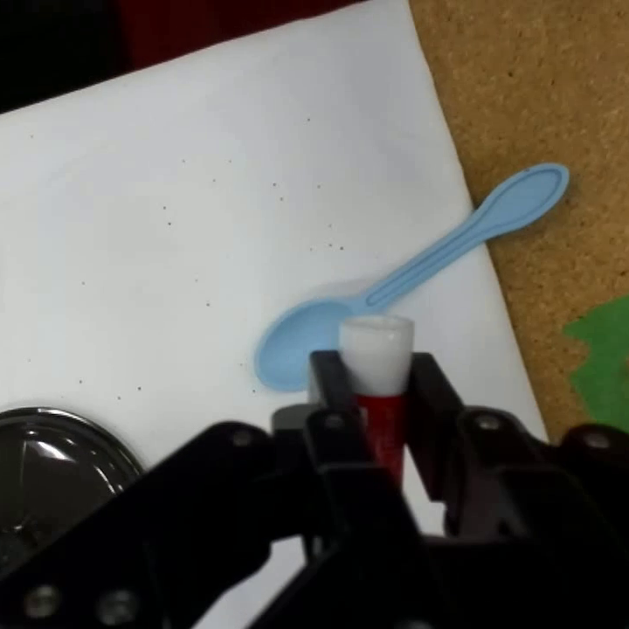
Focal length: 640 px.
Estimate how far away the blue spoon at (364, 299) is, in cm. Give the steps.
True size: about 14.7 cm
Edges: (258, 377), (551, 163)
Size in the image = sqrt((551 - 258)^2 + (377 - 163)^2) = 363 px
Depth = focal length * true size / size in the image = 640 * 14.7 / 363 = 25.9 cm
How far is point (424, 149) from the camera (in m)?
0.270
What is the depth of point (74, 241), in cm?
30.0
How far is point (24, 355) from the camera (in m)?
0.303
